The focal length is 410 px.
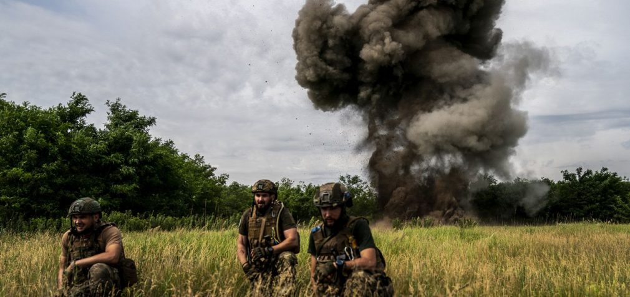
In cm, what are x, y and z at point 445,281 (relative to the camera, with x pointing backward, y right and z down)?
(-501, 159, 161)

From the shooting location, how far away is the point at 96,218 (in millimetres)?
4434

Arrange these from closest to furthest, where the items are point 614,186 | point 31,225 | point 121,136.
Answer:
point 31,225 → point 121,136 → point 614,186

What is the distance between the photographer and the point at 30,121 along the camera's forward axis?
21812mm

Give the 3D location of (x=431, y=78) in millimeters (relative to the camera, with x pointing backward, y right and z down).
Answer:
(-32719, 9308, -5585)

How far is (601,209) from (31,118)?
141 feet

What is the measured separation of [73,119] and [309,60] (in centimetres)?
1710

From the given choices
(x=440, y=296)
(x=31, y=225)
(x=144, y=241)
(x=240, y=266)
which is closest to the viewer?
(x=440, y=296)

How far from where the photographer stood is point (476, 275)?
18.2 ft

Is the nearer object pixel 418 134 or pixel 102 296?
pixel 102 296

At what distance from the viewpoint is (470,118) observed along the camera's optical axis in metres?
29.3

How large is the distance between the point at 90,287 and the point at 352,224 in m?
2.66

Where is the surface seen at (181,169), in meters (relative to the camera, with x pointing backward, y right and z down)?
(-33.22, -10.81, 1.69)

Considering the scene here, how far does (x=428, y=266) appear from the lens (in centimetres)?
618

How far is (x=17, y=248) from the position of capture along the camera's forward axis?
765 centimetres

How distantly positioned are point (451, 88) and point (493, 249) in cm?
2511

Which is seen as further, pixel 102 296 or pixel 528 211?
pixel 528 211

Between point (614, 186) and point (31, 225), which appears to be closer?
point (31, 225)

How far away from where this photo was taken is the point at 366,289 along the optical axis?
11.8ft

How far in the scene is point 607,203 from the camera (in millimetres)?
35781

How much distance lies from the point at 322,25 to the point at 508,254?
27.0 m

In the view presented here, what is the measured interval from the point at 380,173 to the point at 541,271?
91.2ft

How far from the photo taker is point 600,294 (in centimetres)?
478
